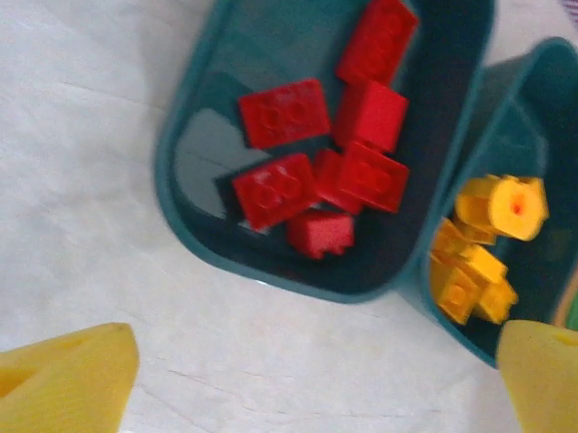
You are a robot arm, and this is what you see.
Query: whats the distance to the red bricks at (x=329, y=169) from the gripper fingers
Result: 172 millimetres.
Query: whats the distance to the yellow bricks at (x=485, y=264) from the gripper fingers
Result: 237 millimetres.
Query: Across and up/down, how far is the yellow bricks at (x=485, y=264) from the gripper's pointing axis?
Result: Right: 128 millimetres / down: 103 millimetres.
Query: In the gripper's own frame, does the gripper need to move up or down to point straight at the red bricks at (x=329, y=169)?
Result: Down.
